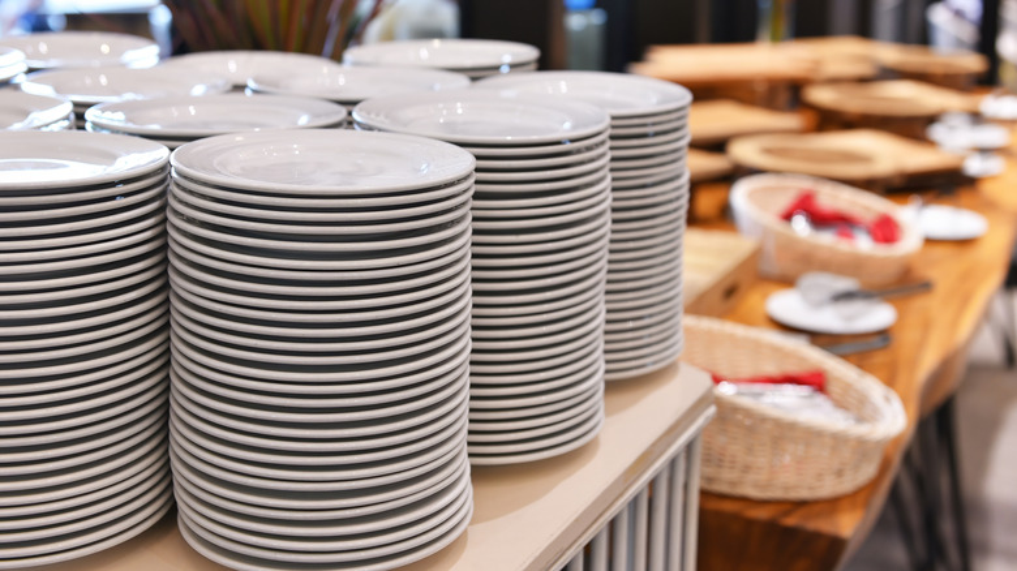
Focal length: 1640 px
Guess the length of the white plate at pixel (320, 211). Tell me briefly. 0.24 m end to end.
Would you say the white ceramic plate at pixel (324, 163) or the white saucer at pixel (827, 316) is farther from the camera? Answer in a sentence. I'd go with the white saucer.
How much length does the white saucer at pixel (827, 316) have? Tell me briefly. Probably 0.21 m.
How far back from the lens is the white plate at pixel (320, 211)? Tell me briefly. Roughly 1.32 m from the viewpoint.
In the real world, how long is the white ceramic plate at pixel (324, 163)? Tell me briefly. around 0.26 m
